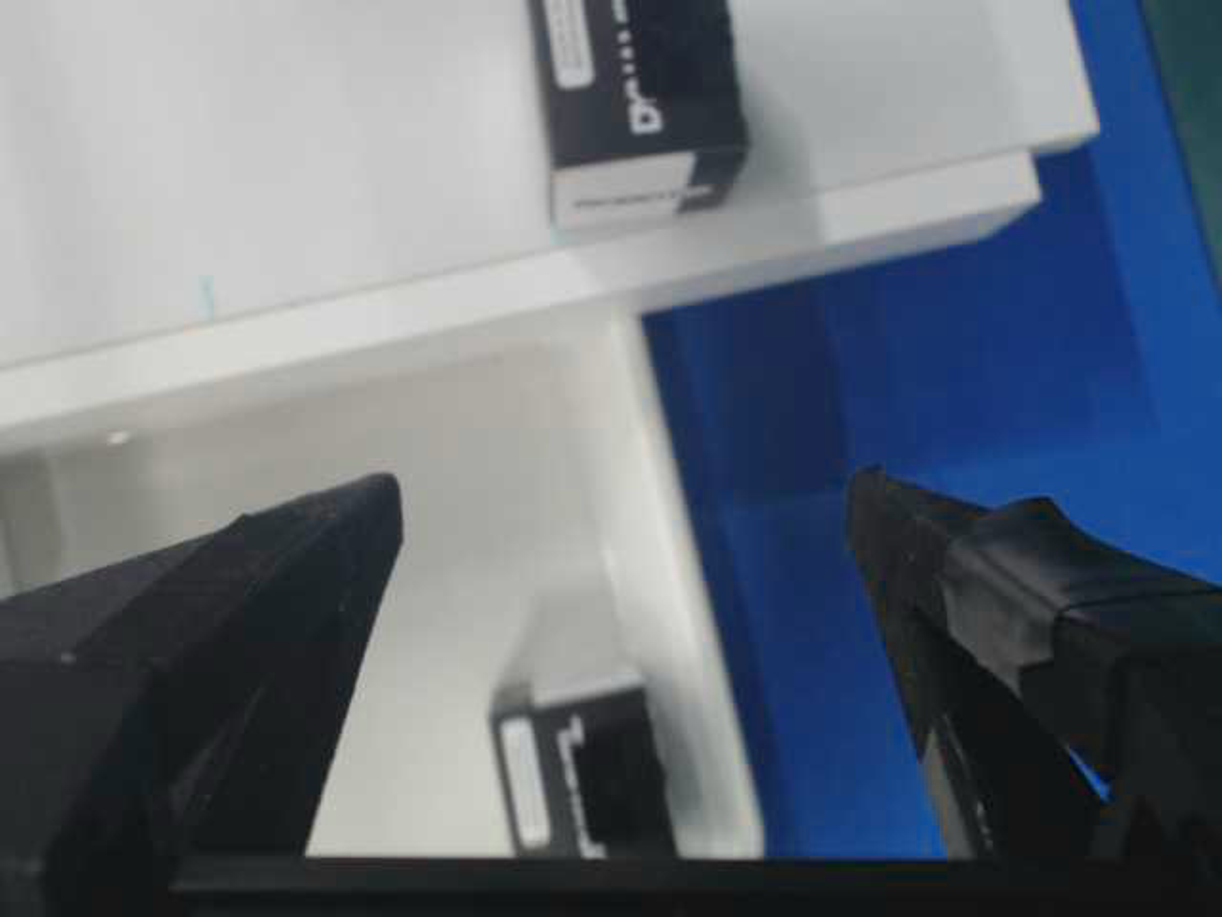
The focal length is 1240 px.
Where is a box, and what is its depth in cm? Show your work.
Location: (646, 125)
Edges: (547, 114), (739, 94)
Span in pixels = sqrt((739 - 547)^2 + (114 - 94)^2) = 193 px
Actual span ≈ 4.6 cm
Depth = focal length * actual span / span in pixels = 1240 * 4.6 / 193 = 29.6 cm
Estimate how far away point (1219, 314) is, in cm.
44.0
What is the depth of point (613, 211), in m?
0.33
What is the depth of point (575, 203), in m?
0.32
